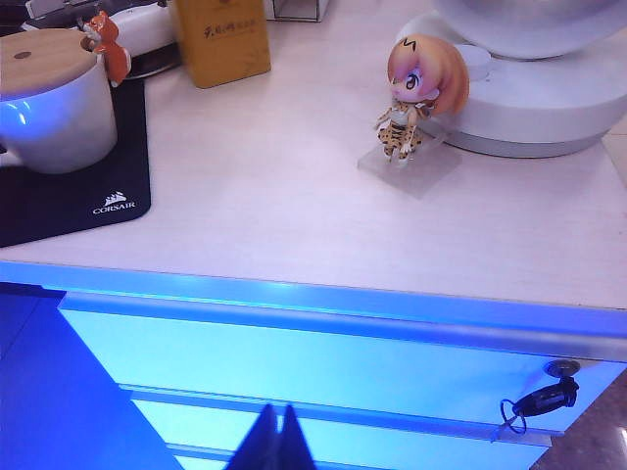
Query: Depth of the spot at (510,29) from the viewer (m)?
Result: Roughly 0.358 m.
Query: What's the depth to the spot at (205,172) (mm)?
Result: Roughly 362 mm.
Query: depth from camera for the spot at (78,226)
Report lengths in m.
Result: Roughly 0.317 m.
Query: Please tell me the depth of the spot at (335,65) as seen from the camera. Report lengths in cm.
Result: Roughly 48.7 cm.
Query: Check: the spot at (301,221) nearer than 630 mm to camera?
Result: Yep.
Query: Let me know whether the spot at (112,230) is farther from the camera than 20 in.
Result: Nope.
